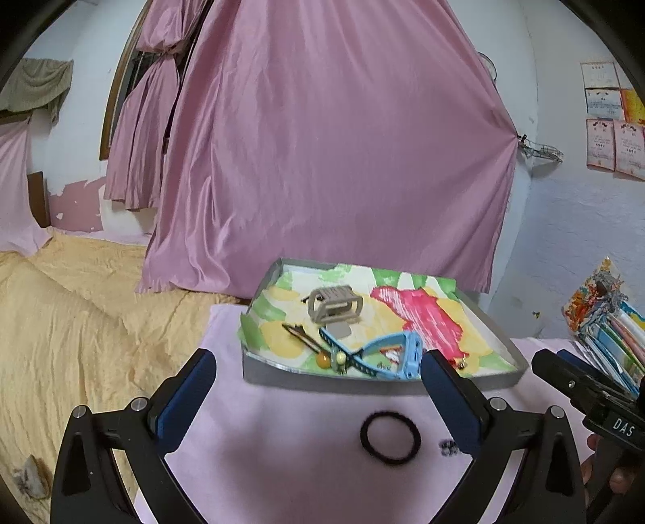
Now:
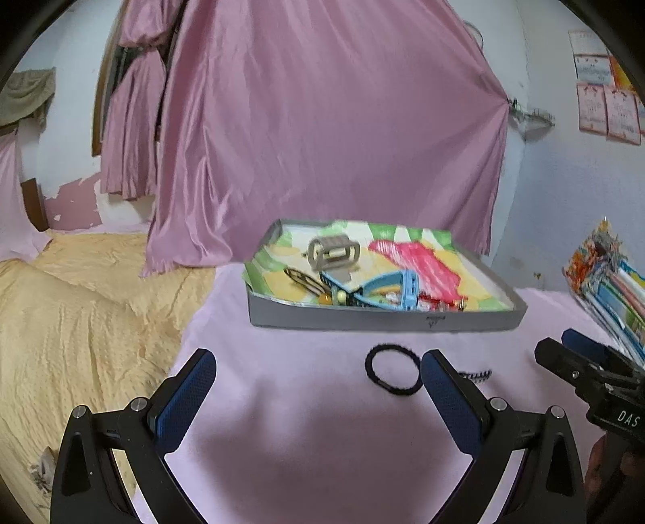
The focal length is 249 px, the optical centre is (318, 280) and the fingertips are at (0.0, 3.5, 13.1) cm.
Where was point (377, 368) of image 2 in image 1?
[372, 437]
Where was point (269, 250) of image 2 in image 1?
[268, 294]
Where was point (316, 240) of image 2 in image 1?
[318, 292]
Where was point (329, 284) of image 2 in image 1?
[329, 342]
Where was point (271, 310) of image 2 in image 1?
[266, 372]
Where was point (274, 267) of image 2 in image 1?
[271, 314]
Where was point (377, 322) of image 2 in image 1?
[376, 389]
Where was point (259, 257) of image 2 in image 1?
[257, 305]
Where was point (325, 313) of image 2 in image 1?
[322, 379]
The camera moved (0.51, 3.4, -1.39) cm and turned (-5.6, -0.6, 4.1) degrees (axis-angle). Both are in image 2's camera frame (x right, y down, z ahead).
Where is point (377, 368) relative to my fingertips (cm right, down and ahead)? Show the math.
In image 1: (372, 437)
Lens distortion: too large to triangulate
Depth by eye ≈ 20.1 cm
Right of the camera ≈ 5.1 cm
Down from the camera ≈ 7.6 cm
Offset = (right, down, depth) − fingertips = (5.1, 7.6, 20.1) − (0.0, 3.5, 13.1) = (5.1, 4.1, 7.0) cm
Between the fingers? no
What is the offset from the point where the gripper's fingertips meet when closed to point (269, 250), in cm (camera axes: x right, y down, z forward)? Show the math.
In image 1: (268, 294)
Lens distortion: too large to triangulate
Depth by eye ≈ 35.1 cm
Right of the camera ≈ -7.0 cm
Down from the camera ≈ -4.4 cm
Offset = (right, down, depth) − fingertips = (-7.0, -4.4, 35.1) − (0.0, 3.5, 13.1) = (-7.0, -7.9, 22.0) cm
Between the fingers? no
